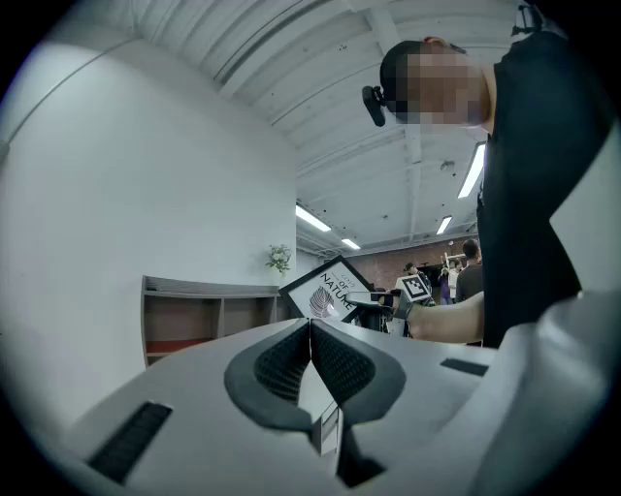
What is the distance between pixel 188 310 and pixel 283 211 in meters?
0.98

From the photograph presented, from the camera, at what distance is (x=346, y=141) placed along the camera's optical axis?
1594 millimetres

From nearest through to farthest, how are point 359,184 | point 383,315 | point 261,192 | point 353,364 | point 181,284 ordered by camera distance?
point 353,364, point 383,315, point 181,284, point 261,192, point 359,184

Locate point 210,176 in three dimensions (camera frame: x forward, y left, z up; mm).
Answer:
(703, 583, 411)

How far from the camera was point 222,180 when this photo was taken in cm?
77.4

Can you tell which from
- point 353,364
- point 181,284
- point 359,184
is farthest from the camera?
point 359,184

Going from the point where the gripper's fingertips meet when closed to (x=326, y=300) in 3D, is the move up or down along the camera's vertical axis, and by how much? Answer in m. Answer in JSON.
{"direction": "down", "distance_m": 0.078}

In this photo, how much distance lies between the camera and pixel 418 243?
5052 mm

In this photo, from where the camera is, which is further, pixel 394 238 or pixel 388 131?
pixel 394 238

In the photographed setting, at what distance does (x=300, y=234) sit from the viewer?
4.58 m

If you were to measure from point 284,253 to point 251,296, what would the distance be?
34.6cm

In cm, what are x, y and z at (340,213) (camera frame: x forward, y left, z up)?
(353.0, -72.9, 83.8)

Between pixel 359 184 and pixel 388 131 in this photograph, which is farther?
pixel 359 184

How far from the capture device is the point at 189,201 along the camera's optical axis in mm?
595

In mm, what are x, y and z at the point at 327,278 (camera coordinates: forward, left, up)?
(379, -44, -83)

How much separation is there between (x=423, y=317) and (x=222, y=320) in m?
0.70

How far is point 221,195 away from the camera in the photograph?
0.76 meters

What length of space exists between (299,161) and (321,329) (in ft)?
7.28

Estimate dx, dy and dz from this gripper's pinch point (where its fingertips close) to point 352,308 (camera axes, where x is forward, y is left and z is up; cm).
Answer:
(22.1, -9.4, -9.5)

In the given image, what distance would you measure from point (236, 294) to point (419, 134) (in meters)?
2.29

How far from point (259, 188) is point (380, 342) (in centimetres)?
116.7

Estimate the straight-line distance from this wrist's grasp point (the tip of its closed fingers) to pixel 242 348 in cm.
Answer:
6.3

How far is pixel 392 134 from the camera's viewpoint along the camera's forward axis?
1442mm

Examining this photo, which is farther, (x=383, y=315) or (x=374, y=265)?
(x=374, y=265)

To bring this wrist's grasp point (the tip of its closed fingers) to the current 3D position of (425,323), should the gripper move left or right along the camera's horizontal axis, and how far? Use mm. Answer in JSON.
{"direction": "right", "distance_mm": 239}

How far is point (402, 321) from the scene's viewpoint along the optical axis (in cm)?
26.6

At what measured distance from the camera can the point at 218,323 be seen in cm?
54.1
